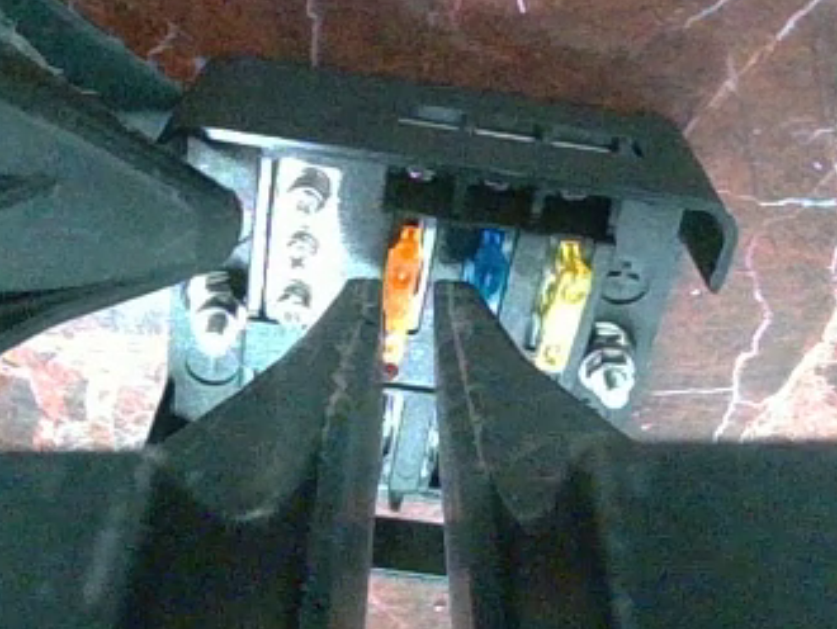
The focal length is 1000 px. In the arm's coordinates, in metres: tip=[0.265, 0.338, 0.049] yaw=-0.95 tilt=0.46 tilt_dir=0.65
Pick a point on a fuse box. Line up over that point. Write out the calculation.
Fuse box: at (434, 105)
Going straight down, the gripper lands at: (380, 263)
Error right in the image ≈ 0.008 m
Error up in the image ≈ 0.022 m
Image right, in the arm's axes = (cos(yaw), sin(yaw)) = (cos(-0.95), sin(-0.95)) = (0.582, -0.813)
Image up, in the arm's axes = (-sin(yaw), cos(yaw)) = (0.813, 0.582)
Move = error right * image right + error up * image up = 0.008 * (0.582, -0.813) + 0.022 * (0.813, 0.582) = (0.023, 0.006) m
Goal = tip + move = (0.265, 0.338) + (0.023, 0.006) = (0.288, 0.344) m
Length of the move = sqrt(0.023^2 + 0.006^2) = 0.024 m
Lined up before moving (within 0.02 m)? 0.024 >= 0.02, so no
